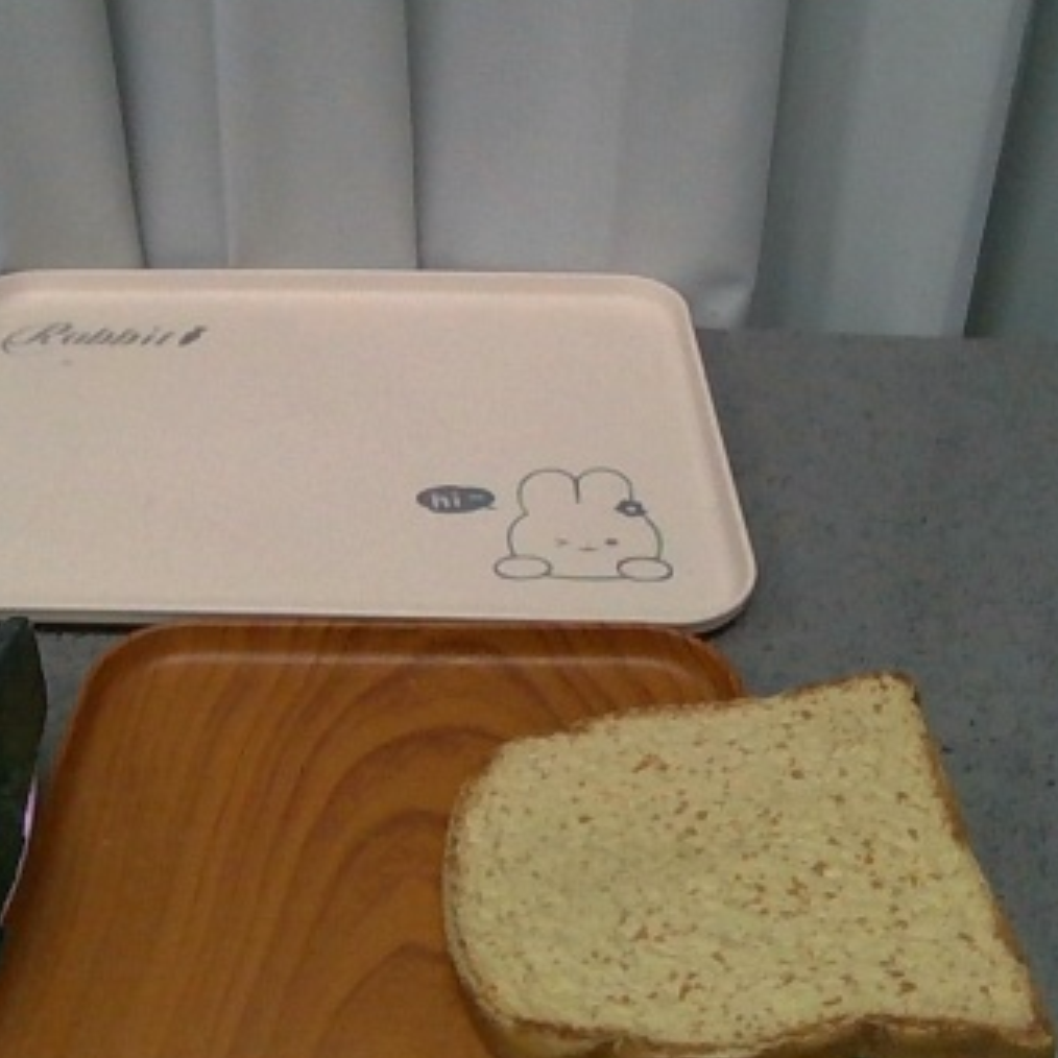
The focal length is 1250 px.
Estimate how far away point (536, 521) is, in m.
0.507
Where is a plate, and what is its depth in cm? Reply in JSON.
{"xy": [223, 931], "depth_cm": 35.0}
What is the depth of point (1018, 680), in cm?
43.1
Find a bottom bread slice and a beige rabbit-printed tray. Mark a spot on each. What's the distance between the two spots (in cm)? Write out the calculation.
Bottom bread slice: pixel (712, 899), depth ≈ 32.6 cm
Beige rabbit-printed tray: pixel (111, 446), depth ≈ 55.4 cm
Gap in the image plane ≈ 24.0 cm
Depth gap = 55.4 - 32.6 = 22.8 cm
Distance = √(gap in the image plane² + depth gap²) = √(24.0² + 22.8²) = 33.1 cm
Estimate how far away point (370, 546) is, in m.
0.496
